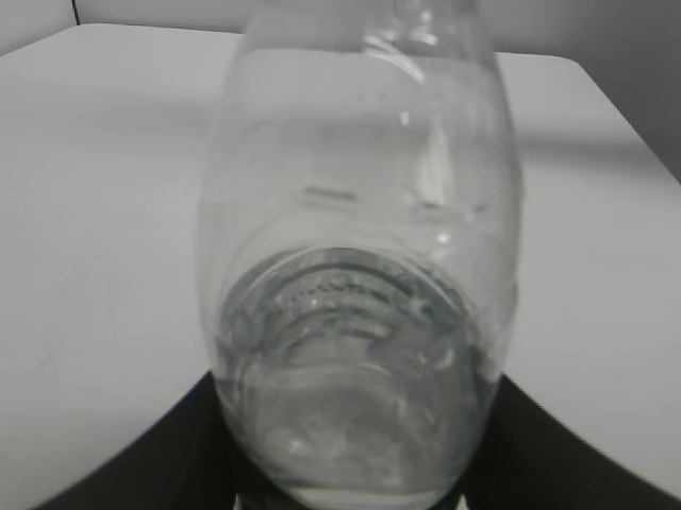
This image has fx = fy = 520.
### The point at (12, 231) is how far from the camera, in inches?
9.8 inches.

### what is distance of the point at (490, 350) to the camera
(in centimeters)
21.5 centimeters.

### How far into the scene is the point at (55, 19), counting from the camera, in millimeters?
532 millimeters.

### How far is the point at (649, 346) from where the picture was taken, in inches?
9.1 inches.

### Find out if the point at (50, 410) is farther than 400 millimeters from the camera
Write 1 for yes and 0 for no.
0

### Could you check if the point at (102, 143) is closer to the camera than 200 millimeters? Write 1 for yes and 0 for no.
0

